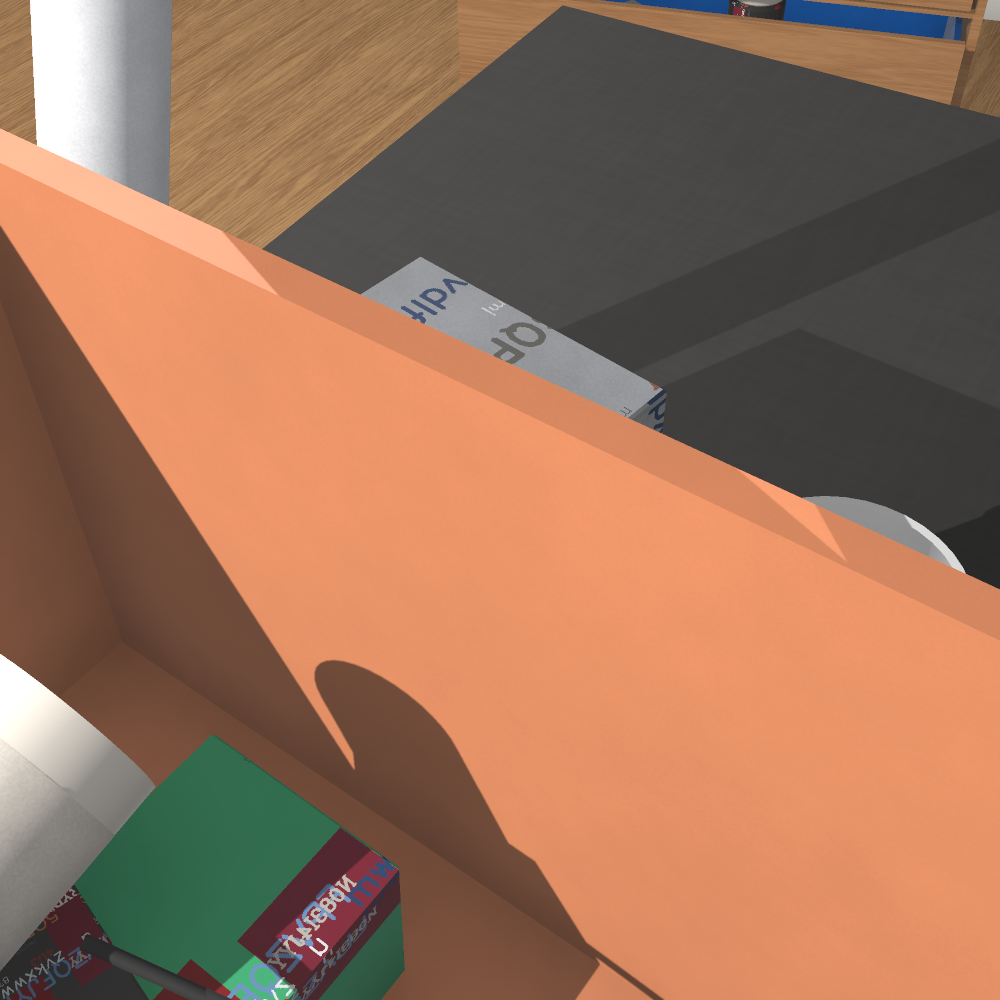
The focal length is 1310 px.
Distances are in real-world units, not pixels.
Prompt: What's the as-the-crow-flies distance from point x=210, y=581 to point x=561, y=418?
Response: 18.7 centimeters

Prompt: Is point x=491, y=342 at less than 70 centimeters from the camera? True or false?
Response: true

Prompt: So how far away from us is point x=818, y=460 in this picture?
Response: 56.9 centimeters

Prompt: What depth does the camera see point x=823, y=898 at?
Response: 30.7 centimeters

